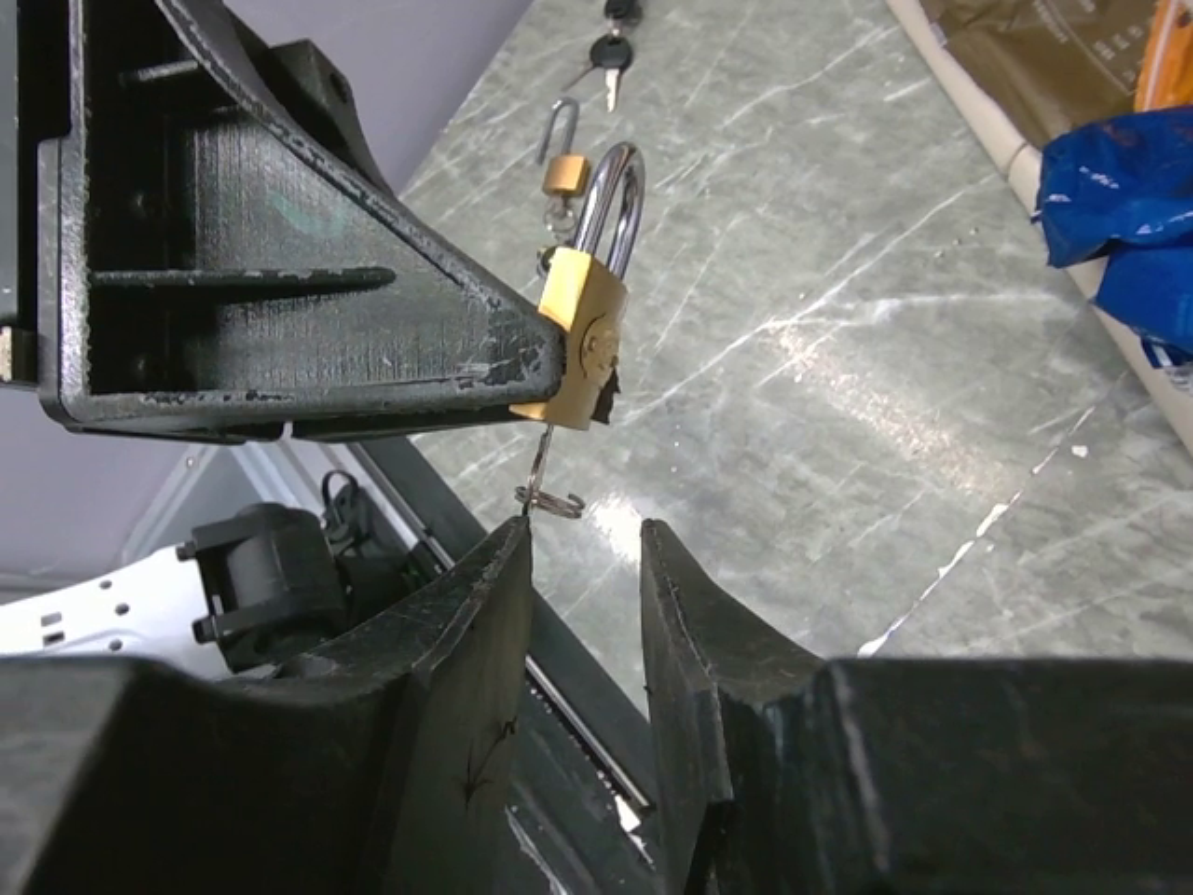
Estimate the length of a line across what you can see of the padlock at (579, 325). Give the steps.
True size ≈ 5.6 cm
Endpoints: (553, 424), (629, 144)
Size in the image = sqrt((629 - 553)^2 + (424 - 144)^2) = 290 px
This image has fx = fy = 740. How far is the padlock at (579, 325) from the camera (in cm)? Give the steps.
Depth = focal length * true size / size in the image = 740 * 5.6 / 290 = 14.3 cm
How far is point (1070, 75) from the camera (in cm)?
34.8
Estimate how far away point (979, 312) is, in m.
0.379
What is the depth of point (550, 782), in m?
0.437
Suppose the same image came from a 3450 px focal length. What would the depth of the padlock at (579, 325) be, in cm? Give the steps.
Depth = focal length * true size / size in the image = 3450 * 5.6 / 290 = 66.6 cm
